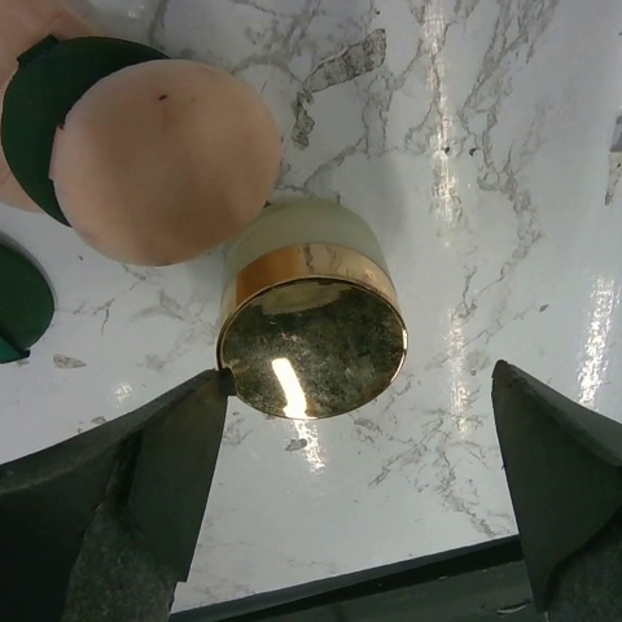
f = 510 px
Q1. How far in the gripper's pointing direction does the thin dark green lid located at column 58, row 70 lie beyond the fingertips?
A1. 0.035 meters

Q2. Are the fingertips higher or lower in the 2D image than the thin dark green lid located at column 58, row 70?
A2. lower

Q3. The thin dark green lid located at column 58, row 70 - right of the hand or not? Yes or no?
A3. no

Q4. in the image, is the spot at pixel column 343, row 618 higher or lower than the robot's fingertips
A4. lower

